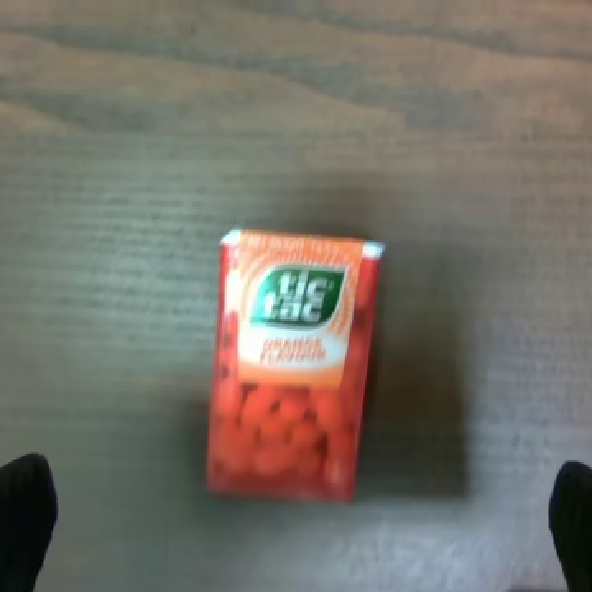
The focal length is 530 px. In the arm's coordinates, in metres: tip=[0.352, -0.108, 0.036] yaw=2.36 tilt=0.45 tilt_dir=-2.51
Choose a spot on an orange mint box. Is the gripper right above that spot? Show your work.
Orange mint box: pixel (296, 290)
Going straight down, the gripper lands at: (291, 450)
Gap right in the image ~ 0.002 m
Gap up in the image ~ 0.037 m
Image right, in the arm's axes = (cos(yaw), sin(yaw)) = (cos(2.36), sin(2.36)) = (-0.710, 0.704)
Image up, in the arm's axes = (-sin(yaw), cos(yaw)) = (-0.704, -0.710)
Move = gap right * image right + gap up * image up = 0.002 * (-0.710, 0.704) + 0.037 * (-0.704, -0.710) = (-0.027, -0.025) m
New position = tip + move = (0.352, -0.108) + (-0.027, -0.025) = (0.325, -0.133) m
Distance to move = sqrt((-0.027)**2 + (-0.025)**2) = 0.037 m
Lined up (within 0.02 m)? 0.037 >= 0.02, so no
